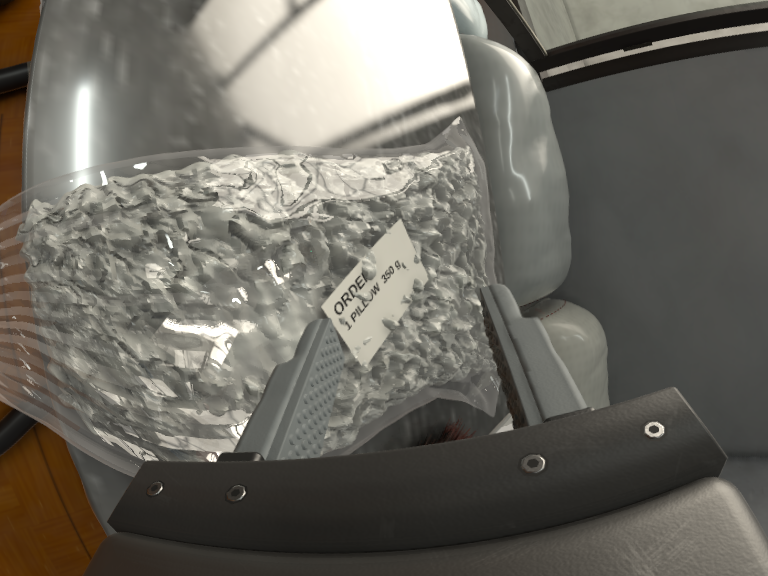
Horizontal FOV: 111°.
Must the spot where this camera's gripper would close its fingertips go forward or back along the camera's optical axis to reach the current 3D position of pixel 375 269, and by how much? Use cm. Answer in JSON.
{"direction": "forward", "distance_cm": 20.1}

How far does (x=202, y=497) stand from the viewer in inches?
2.39

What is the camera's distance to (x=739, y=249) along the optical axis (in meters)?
0.660

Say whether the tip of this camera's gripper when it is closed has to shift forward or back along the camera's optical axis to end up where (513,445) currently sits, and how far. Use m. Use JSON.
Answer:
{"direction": "back", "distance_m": 0.094}

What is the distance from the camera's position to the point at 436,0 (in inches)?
21.88

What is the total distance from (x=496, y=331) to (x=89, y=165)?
0.933 ft

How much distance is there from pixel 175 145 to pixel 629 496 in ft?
1.090

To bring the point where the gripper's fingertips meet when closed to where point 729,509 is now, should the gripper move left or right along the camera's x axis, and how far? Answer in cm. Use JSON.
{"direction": "right", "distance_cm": 3.5}

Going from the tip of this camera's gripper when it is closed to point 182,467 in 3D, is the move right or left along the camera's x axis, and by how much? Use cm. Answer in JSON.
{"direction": "left", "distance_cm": 5.2}

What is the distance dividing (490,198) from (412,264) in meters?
0.286

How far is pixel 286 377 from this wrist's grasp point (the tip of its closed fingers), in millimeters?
54

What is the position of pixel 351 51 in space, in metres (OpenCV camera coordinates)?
(-0.038, -0.279, 0.409)

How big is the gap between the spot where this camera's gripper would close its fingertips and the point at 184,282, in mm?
163

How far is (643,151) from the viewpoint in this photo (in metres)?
0.790

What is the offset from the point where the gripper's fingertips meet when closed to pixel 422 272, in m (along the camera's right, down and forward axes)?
(0.030, -0.030, 0.259)

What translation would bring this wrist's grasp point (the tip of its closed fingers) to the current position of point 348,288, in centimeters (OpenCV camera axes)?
(-4.0, -1.4, 18.3)

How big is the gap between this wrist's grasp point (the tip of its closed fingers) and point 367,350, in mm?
206

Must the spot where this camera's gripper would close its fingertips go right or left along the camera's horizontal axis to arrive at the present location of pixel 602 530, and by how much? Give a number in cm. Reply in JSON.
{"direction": "right", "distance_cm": 1.8}

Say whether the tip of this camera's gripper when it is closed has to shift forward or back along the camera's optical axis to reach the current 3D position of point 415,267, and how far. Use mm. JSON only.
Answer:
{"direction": "forward", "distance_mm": 251}

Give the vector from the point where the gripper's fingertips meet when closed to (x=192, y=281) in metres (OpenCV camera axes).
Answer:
(-0.136, -0.019, 0.089)
